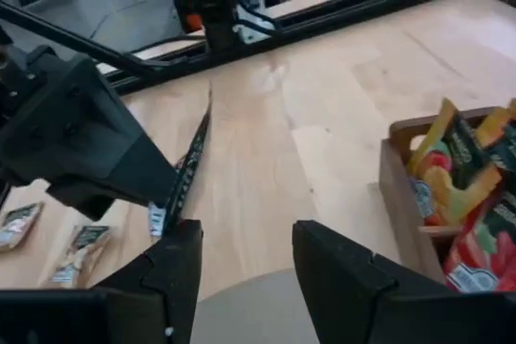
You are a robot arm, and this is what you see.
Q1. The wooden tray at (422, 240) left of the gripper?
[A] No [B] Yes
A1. A

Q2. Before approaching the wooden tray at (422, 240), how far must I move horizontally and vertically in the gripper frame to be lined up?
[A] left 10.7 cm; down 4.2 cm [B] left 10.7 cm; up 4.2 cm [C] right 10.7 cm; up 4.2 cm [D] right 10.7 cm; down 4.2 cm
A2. D

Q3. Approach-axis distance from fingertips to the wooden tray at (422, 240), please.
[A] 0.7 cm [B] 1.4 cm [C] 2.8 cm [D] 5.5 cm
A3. D

